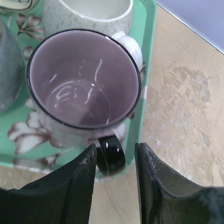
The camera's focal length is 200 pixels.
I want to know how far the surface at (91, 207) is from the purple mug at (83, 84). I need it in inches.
~5.1 inches
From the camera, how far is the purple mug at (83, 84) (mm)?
~215 millimetres
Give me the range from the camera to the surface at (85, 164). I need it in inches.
~4.3 inches
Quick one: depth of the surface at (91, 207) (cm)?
~21.0 centimetres
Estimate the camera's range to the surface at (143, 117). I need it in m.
~0.244 metres
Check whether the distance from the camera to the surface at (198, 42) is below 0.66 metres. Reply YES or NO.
YES
